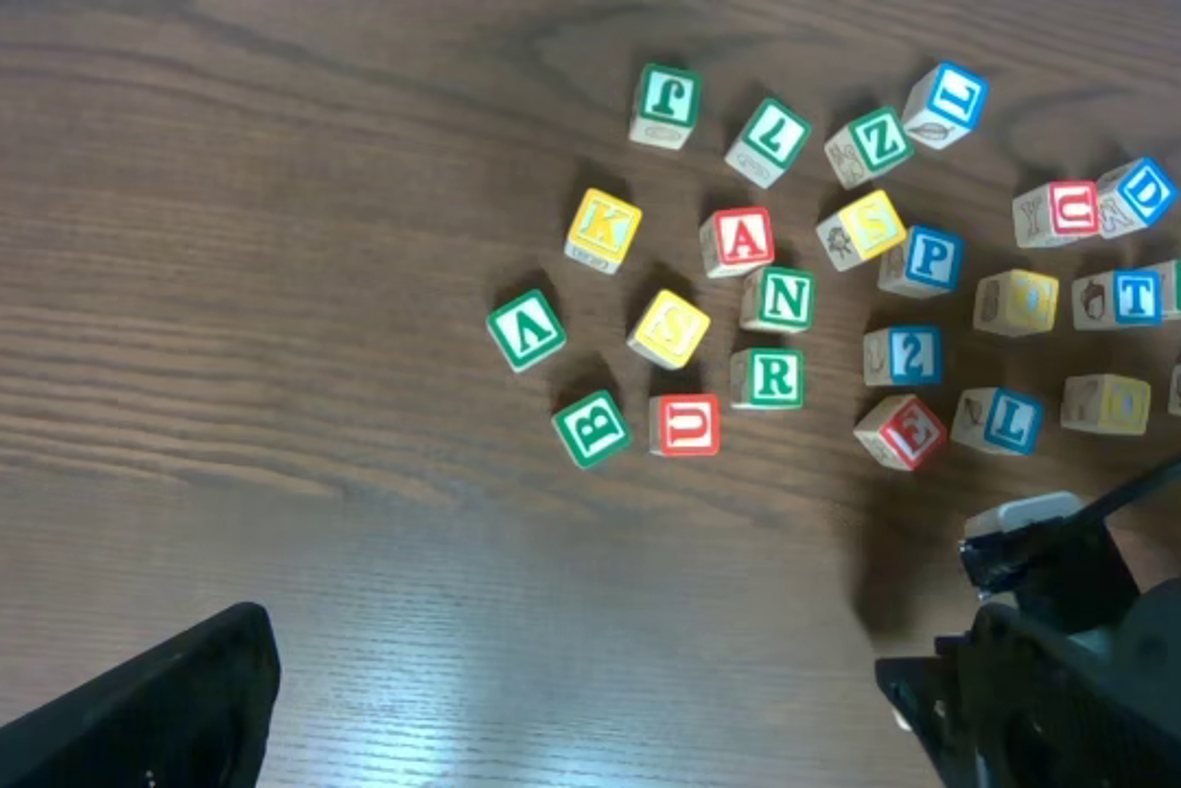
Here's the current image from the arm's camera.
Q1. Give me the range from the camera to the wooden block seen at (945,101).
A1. about 0.387 meters

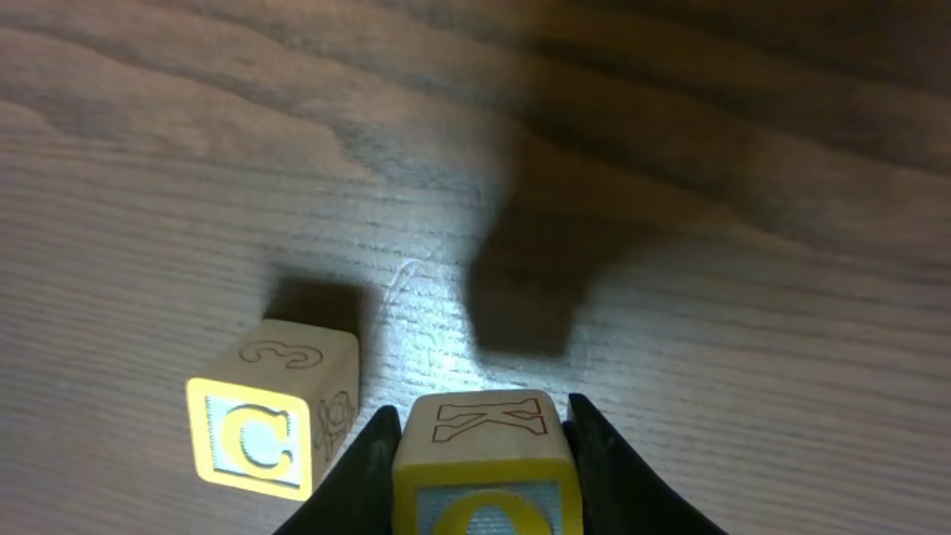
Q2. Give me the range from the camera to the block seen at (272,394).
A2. about 0.104 meters

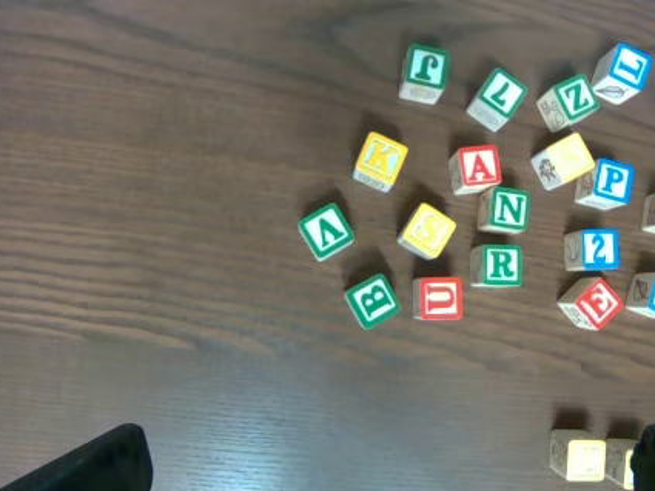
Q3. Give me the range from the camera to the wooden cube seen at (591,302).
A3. about 0.376 meters

